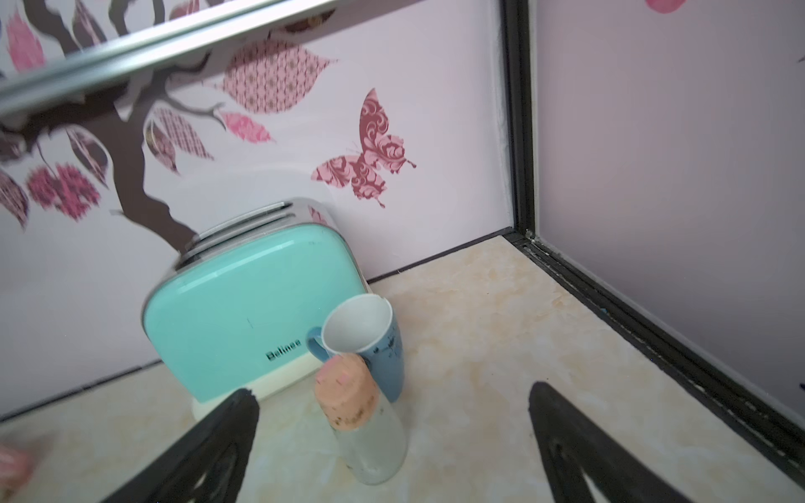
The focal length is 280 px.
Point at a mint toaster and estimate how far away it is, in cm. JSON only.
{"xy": [261, 276], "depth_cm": 33.5}
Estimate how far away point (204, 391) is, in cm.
35.7
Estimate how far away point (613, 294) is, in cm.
41.4
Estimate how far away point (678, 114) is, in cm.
28.0
